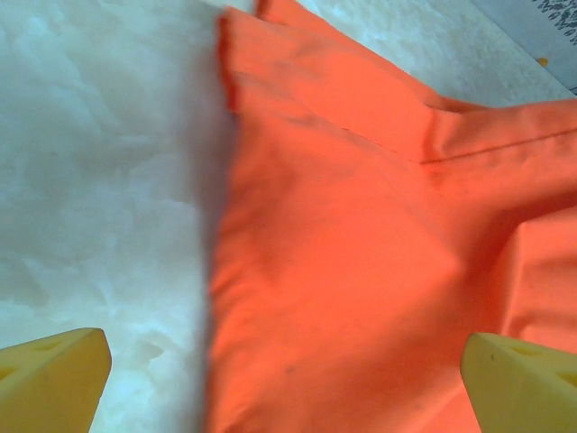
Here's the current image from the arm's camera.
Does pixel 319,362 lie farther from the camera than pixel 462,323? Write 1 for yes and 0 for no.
0

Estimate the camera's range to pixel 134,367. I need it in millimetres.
Roughly 165 mm.

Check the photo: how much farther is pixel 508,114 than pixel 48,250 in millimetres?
Roughly 137 mm.

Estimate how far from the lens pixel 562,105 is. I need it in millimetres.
Roughly 287 mm.

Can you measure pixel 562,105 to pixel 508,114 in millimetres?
Roughly 42 mm.

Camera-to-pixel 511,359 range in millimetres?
Roughly 76 mm.

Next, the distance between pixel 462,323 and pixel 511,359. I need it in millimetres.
Roughly 207 mm.

